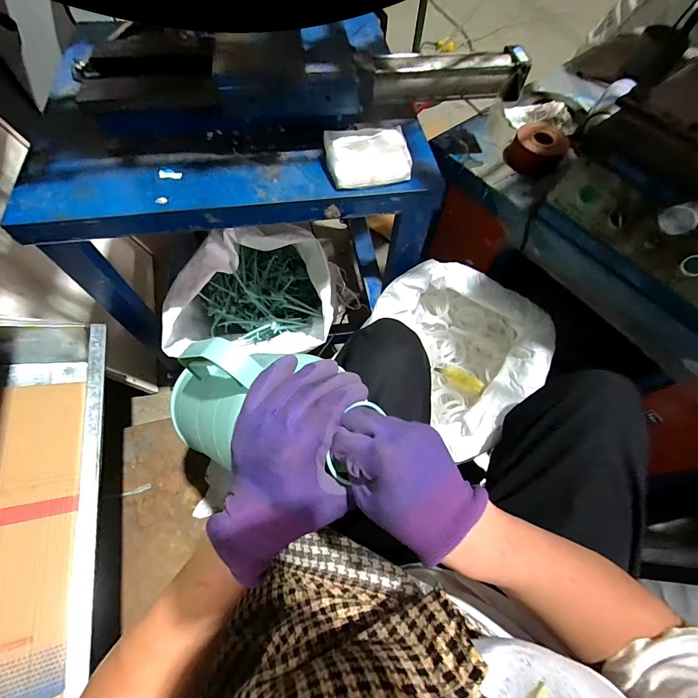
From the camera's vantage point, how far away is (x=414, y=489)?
23.6 centimetres

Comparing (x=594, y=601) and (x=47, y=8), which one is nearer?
(x=594, y=601)

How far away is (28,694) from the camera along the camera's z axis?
552mm

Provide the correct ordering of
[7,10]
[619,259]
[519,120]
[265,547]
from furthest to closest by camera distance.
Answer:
[7,10], [519,120], [619,259], [265,547]

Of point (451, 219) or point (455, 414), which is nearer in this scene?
point (455, 414)

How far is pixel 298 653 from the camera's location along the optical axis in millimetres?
320

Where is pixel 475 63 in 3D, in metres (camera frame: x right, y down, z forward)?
(0.208, -0.468, 0.579)

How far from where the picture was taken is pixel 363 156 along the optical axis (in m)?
0.535

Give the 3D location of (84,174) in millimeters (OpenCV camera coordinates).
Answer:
(-393, -259, 525)

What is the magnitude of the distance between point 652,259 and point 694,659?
1.726 feet

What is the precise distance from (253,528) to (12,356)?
84.5cm

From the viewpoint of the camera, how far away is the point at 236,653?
14.22 inches

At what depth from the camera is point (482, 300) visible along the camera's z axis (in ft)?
2.344

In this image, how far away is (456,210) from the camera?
2.650 feet

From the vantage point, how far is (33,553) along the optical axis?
2.058 ft

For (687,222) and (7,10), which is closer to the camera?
(687,222)

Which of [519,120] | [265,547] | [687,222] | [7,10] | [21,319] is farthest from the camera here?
[7,10]

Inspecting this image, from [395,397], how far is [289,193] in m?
0.348

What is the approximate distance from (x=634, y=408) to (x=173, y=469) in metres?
0.919

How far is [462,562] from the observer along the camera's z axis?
0.246 m

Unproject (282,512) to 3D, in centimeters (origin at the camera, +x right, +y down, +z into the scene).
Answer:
(-4.9, 12.2, 26.3)

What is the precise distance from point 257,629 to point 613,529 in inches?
15.56

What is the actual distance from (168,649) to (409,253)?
639 millimetres
